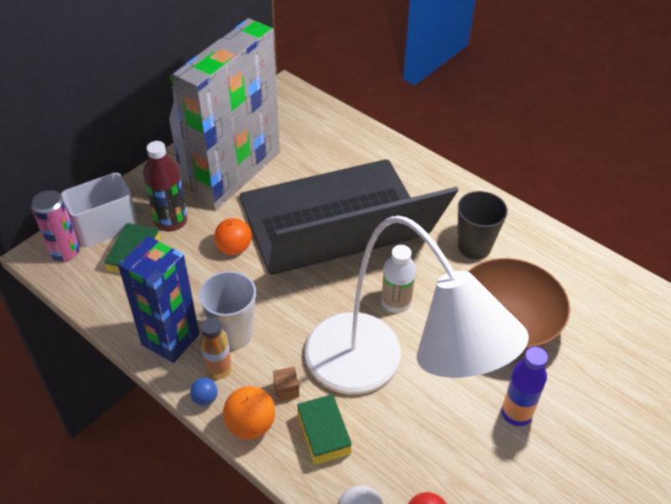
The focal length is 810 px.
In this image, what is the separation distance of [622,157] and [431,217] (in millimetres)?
1534

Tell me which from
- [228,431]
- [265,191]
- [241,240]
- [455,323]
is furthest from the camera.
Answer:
[265,191]

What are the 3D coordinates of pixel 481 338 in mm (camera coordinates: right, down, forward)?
(164, 97, 911)

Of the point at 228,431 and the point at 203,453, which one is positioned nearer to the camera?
the point at 228,431

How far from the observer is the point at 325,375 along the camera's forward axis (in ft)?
4.20

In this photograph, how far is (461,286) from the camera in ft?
3.01

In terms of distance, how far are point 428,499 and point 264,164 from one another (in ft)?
2.53

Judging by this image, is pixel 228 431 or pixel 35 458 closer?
pixel 228 431

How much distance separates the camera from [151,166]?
4.598ft

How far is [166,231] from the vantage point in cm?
150.4

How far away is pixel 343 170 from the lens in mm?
1601

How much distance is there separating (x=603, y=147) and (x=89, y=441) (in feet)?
6.13

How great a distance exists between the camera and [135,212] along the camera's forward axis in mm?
1489

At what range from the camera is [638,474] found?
119.5cm

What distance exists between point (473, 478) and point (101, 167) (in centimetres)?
92.5

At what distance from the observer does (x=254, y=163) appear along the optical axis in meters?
1.58

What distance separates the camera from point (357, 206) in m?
1.53

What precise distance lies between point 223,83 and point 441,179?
481 millimetres

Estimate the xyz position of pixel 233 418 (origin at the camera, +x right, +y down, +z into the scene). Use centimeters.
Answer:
(-14.8, 24.2, 118.1)

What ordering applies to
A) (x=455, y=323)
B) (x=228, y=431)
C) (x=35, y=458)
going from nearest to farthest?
(x=455, y=323) → (x=228, y=431) → (x=35, y=458)

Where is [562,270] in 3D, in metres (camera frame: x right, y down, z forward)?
(0.406, 0.034, 1.451)

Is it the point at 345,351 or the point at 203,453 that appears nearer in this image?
the point at 345,351

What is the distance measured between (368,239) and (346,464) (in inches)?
15.84
